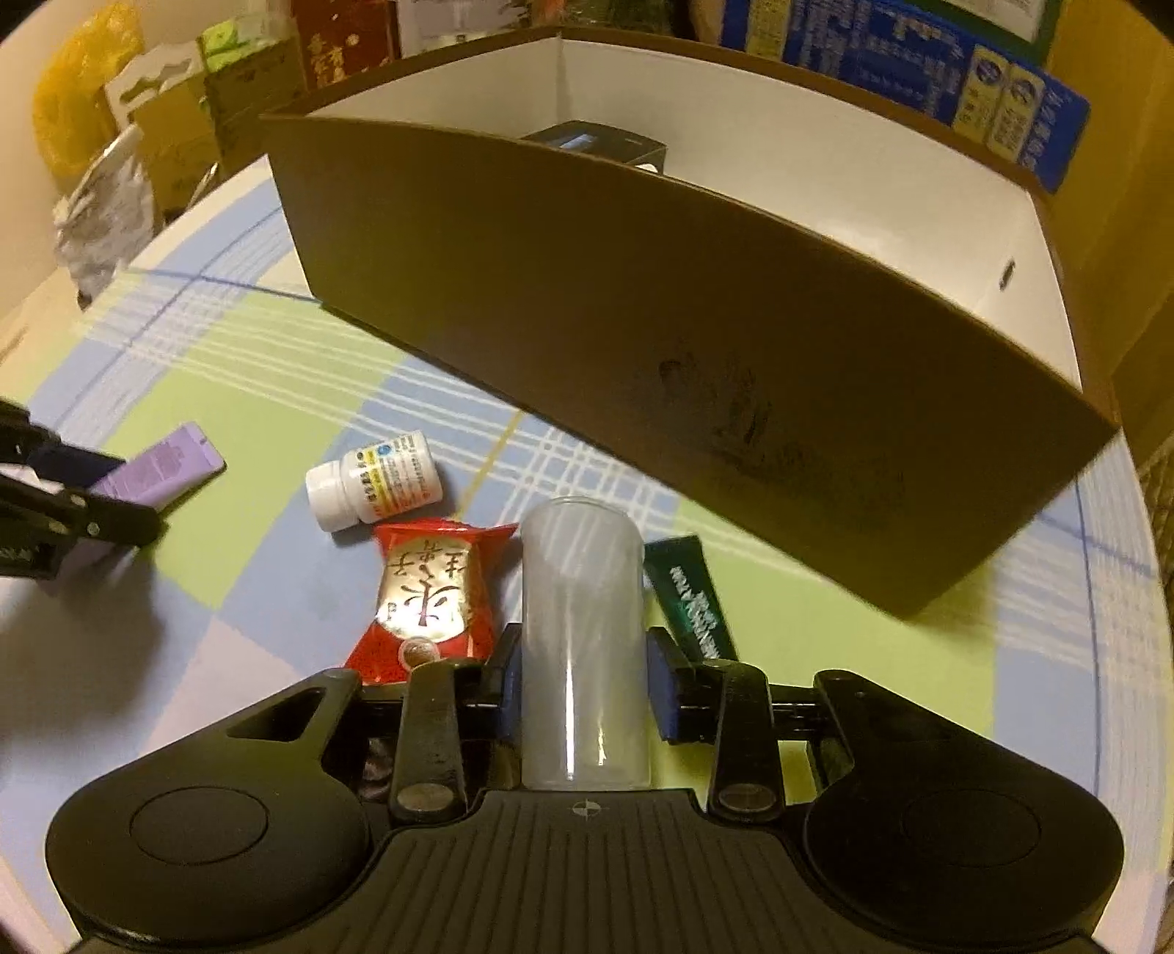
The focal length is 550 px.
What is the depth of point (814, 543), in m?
0.18
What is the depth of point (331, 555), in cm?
19.1
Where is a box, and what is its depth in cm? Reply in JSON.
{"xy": [821, 326], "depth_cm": 12.1}
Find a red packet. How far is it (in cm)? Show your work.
Location: (434, 597)
Edges: (379, 591), (491, 614)
Span in the image = sqrt((491 - 379)^2 + (614 - 591)^2) = 114 px
True span: about 3.5 cm
Depth = focal length * true span / span in the image = 550 * 3.5 / 114 = 16.9 cm
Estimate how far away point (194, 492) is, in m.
0.20
